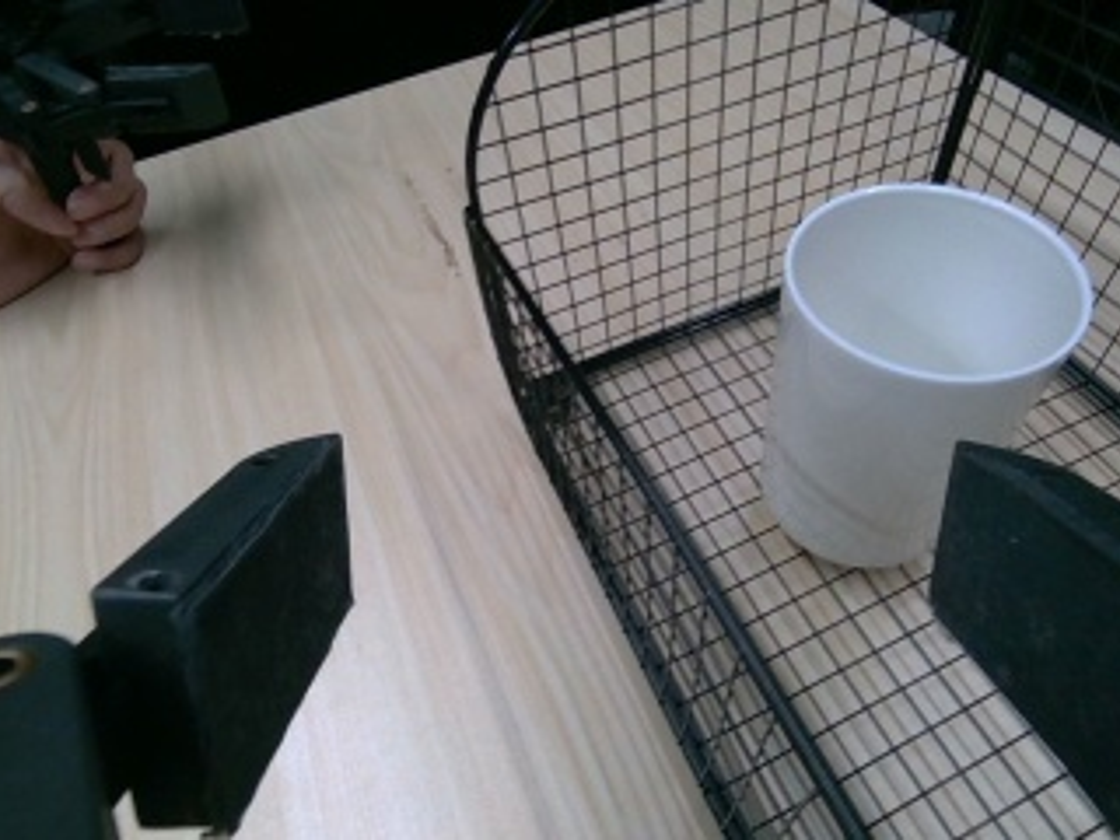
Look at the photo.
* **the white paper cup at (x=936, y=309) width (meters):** 0.07
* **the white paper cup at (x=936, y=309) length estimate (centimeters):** 11
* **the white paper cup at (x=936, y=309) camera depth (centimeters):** 23
